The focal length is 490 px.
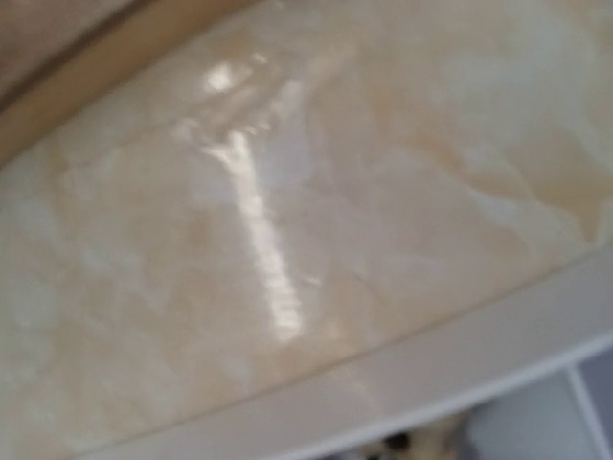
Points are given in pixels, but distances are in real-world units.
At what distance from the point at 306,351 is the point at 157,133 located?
0.06 m

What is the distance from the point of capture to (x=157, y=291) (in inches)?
4.42

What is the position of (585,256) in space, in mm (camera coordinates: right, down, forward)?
(52, 5, 83)

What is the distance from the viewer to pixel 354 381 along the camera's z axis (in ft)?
0.32

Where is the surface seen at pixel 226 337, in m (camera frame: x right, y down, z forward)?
(-0.017, 0.024, 0.108)

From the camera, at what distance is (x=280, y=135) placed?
98mm

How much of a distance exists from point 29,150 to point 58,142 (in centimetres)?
1.2

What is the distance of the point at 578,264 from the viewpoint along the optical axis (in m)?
0.08

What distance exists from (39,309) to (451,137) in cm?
11.5

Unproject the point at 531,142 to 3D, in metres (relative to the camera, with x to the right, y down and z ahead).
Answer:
(0.042, -0.016, 0.084)

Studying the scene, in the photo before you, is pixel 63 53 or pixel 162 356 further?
pixel 162 356

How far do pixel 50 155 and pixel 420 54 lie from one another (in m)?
0.09

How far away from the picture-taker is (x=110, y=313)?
118mm

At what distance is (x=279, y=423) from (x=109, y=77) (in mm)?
85

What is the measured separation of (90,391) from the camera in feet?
0.41

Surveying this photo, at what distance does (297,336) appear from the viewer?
0.337ft

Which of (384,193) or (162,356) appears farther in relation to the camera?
(162,356)

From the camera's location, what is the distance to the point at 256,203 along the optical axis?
0.10 meters

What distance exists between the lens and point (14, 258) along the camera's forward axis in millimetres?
127

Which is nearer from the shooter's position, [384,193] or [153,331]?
[384,193]
